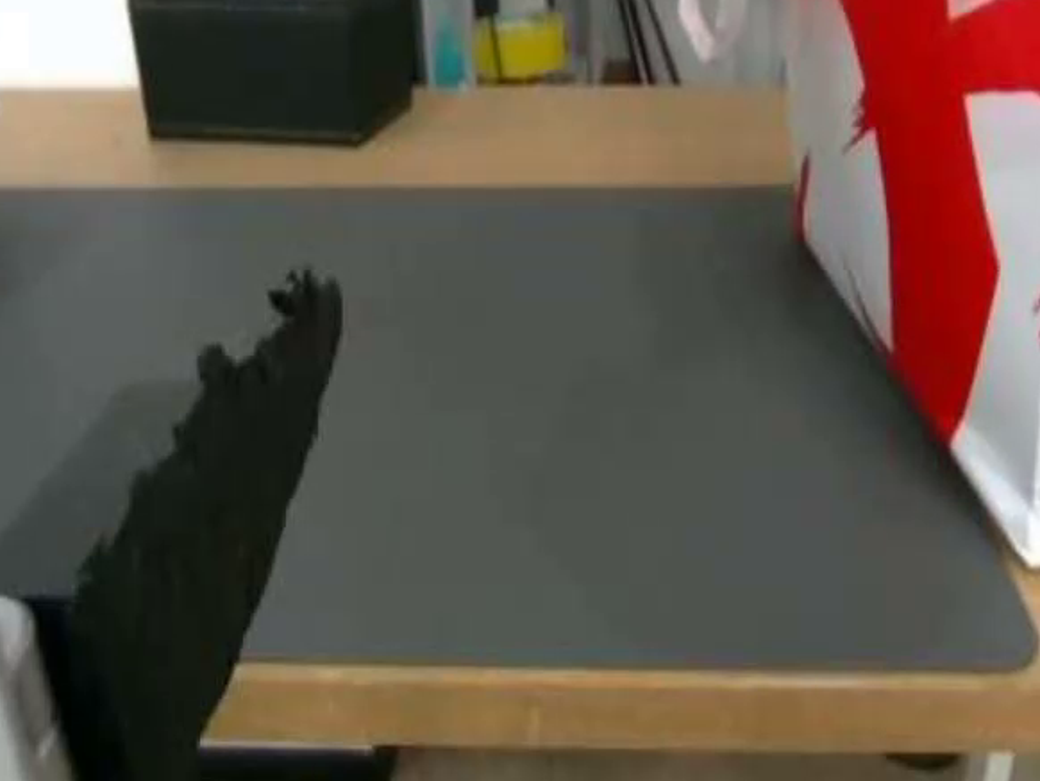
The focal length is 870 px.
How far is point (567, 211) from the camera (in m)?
0.608
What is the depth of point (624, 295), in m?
0.509
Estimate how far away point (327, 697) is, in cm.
29.9
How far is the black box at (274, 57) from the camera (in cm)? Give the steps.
Actual size ~ 23.1 cm
Edge pixels: (137, 54), (414, 61)
Size in pixels = sqrt((414 - 137)**2 + (61 - 54)**2) = 277 px
Distance = focal length * actual size / size in pixels = 870 * 23.1 / 277 = 72.6 cm
